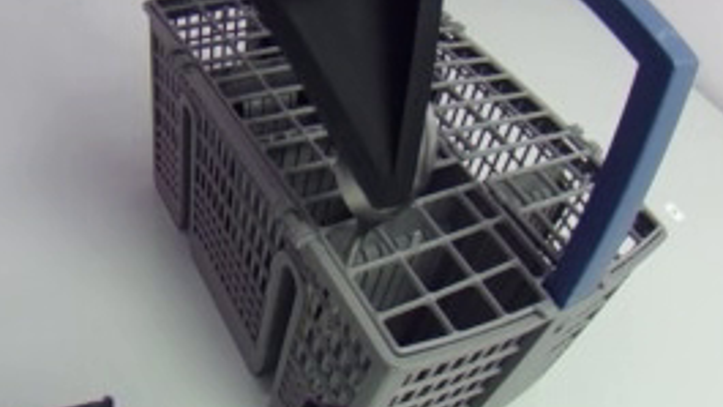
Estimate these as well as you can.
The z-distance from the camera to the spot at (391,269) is 19.0 cm.
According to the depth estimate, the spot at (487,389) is 22.4 cm from the camera.
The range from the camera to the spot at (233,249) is 25.3 cm.
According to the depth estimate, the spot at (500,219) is 21.2 cm from the camera.
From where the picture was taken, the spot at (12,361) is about 25.3 cm away.
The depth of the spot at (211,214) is 26.5 cm.
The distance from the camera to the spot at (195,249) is 30.1 cm.
